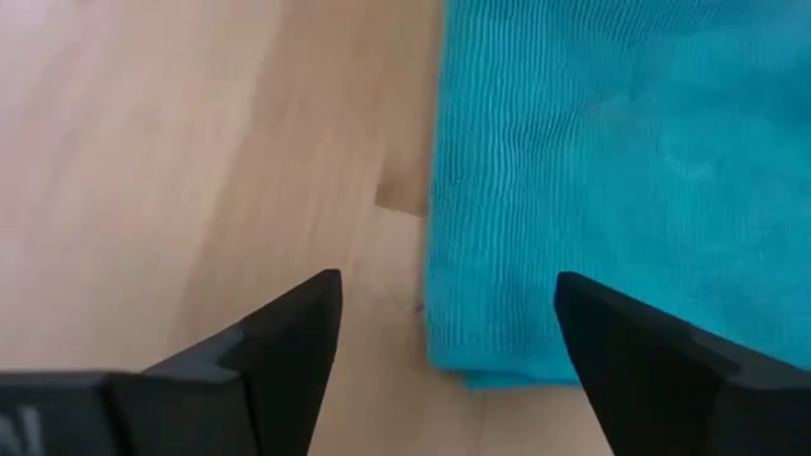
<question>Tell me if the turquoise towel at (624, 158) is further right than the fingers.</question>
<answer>yes</answer>
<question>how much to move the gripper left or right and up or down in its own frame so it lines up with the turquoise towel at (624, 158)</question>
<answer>To line the gripper up with the turquoise towel at (624, 158) in its own frame, it should move 6.4 centimetres to the right and 2.8 centimetres up.</answer>
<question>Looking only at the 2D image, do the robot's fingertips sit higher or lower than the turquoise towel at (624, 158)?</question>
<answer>The robot's fingertips are lower in the 2D image.</answer>
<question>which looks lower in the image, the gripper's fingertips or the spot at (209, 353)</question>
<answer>The spot at (209, 353) is lower in the image.</answer>
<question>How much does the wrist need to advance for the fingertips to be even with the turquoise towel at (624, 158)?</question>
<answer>The fingertips would come level with the turquoise towel at (624, 158) after a forward move of 4.5 centimetres.</answer>
